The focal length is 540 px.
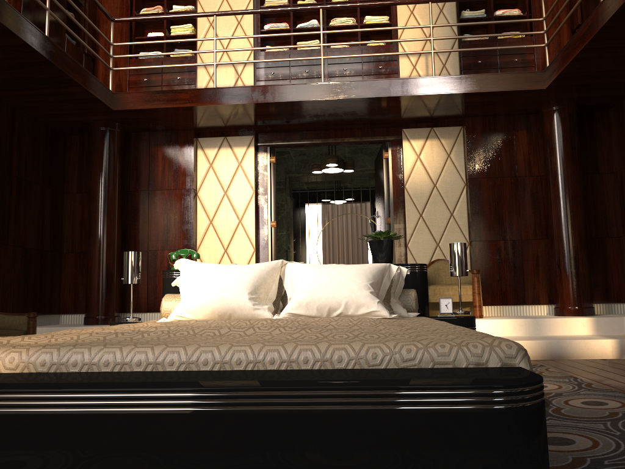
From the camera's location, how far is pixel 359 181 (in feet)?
24.1

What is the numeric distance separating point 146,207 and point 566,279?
3.99 meters

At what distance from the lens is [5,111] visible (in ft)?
15.2

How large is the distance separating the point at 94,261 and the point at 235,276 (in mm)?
3092

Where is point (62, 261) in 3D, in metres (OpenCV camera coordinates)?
(-2.51, 0.27, 5.44)

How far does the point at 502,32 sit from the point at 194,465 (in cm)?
599

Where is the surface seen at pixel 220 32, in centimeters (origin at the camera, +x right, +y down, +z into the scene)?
(-96, -212, 568)

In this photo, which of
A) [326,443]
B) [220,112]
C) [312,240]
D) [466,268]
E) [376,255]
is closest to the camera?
[326,443]

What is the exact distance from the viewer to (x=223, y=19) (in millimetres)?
5698

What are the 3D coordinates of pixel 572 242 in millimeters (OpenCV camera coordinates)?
(2256, 66, 4701)

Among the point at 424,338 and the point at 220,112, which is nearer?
the point at 424,338

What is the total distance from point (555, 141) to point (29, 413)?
486 cm

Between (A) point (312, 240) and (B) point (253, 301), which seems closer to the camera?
(B) point (253, 301)

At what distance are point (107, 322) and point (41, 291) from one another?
71 cm

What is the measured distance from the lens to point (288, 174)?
722cm

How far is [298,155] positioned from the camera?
6.93m

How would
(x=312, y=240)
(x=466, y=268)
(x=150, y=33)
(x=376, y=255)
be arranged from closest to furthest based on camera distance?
1. (x=466, y=268)
2. (x=376, y=255)
3. (x=150, y=33)
4. (x=312, y=240)

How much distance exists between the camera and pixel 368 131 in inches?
219

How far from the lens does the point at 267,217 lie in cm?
556

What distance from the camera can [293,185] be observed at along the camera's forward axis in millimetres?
7399

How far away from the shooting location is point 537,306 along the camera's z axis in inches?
199

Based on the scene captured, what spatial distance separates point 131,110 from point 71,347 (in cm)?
406

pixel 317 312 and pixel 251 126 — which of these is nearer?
pixel 317 312
